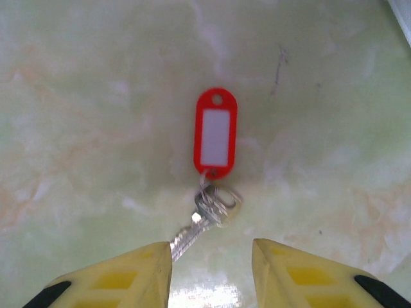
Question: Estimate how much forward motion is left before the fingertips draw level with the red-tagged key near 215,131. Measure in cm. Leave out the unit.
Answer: 6.0

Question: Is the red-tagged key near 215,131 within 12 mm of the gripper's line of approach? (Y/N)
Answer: N

